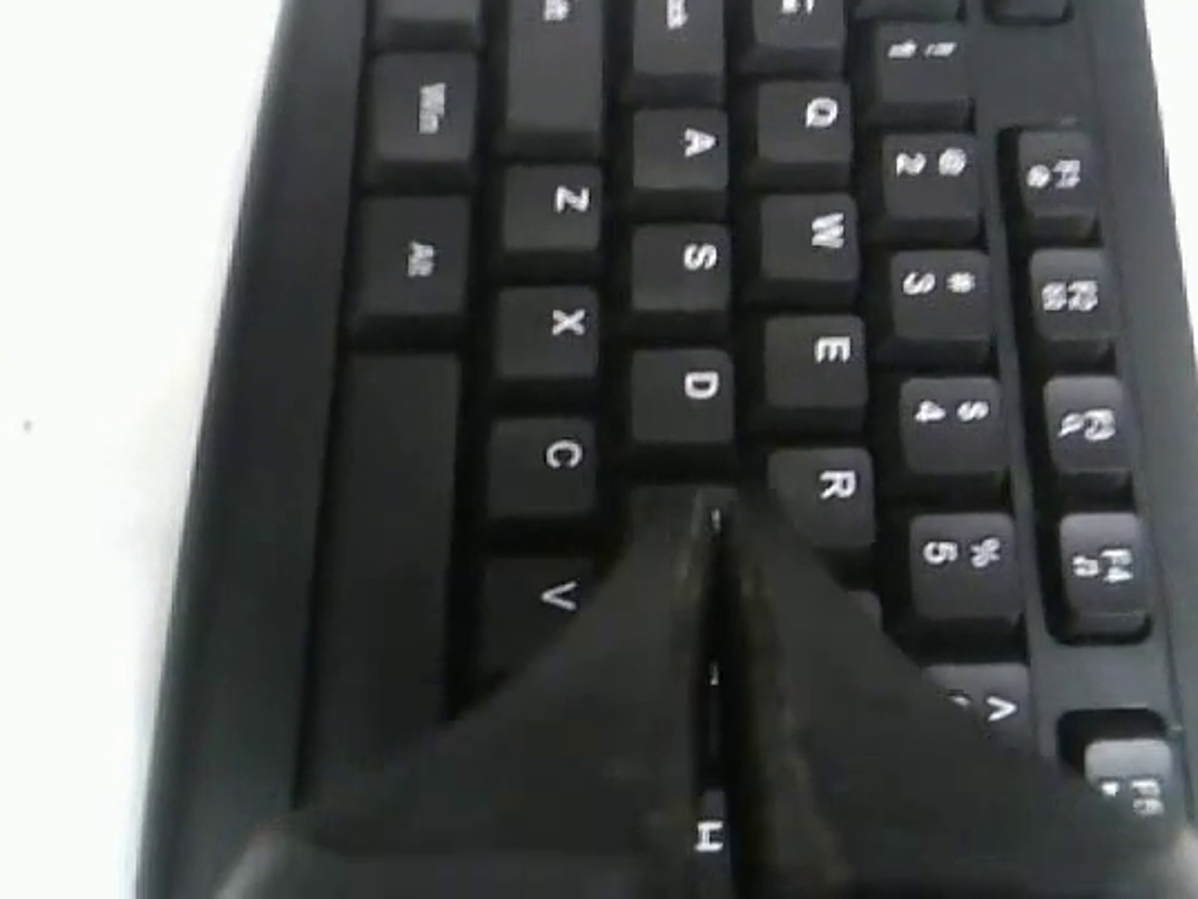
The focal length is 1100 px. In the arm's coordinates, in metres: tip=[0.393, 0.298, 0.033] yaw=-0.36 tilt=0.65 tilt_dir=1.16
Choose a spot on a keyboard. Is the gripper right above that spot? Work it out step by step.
Keyboard: at (639, 197)
Where the gripper would land: (702, 631)
Error right in the picture: about -0.011 m
Error up in the picture: about 0.062 m
Picture right, in the arm's axes = (cos(yaw), sin(yaw)) = (cos(-0.36), sin(-0.36)) = (0.936, -0.352)
Picture up, in the arm's axes = (-sin(yaw), cos(yaw)) = (0.352, 0.936)
Move = error right * picture right + error up * picture up = -0.011 * (0.936, -0.352) + 0.062 * (0.352, 0.936) = (0.012, 0.062) m
Goal = tip + move = (0.393, 0.298) + (0.012, 0.062) = (0.405, 0.360) m
Length of the move = sqrt(0.012^2 + 0.062^2) = 0.063 m
Lined up (within 0.02 m)? 0.063 >= 0.02, so no
